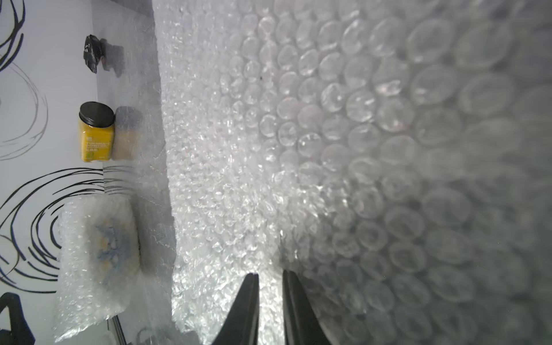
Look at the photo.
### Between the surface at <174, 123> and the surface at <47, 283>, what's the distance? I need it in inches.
26.2

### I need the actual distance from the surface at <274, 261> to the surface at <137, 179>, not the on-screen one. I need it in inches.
10.0

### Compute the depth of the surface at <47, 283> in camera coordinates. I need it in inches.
19.3

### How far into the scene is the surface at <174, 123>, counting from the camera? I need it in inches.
6.2

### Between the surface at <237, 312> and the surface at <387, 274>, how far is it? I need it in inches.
2.1

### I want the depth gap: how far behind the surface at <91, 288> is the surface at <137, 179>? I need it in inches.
2.0

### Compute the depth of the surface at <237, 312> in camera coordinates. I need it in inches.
2.7

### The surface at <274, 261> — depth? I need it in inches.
3.9

